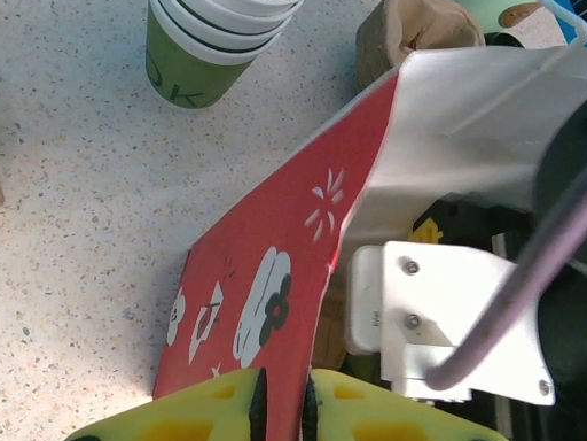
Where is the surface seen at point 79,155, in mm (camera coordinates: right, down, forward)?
(-155, -47, 318)

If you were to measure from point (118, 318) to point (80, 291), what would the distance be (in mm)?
32

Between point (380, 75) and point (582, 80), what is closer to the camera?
point (582, 80)

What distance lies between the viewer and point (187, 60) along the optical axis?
27.8 cm

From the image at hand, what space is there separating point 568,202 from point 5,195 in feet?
1.048

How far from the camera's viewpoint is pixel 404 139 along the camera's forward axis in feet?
0.500

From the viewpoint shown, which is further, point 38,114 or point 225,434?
point 38,114

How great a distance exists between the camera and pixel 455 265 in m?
0.168

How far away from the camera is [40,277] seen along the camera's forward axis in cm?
29.0

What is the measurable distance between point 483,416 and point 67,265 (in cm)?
26.5

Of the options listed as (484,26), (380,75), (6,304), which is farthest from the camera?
(484,26)

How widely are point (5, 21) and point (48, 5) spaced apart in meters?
0.034

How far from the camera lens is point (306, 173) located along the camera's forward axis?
0.399 ft

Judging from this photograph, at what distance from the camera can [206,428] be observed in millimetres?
67

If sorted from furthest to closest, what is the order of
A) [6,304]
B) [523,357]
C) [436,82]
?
[6,304] → [523,357] → [436,82]

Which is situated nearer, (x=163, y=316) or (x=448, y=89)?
(x=448, y=89)

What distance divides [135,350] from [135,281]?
1.88 inches

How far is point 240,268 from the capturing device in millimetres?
158

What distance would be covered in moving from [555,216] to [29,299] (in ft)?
0.985

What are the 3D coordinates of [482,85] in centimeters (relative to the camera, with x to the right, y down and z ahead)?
(5.0, -3.6, 12.0)

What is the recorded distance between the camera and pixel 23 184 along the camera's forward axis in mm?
298

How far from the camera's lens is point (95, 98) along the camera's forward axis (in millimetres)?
333

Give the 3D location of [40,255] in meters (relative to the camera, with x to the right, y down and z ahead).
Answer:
(-0.170, 0.024, 0.293)
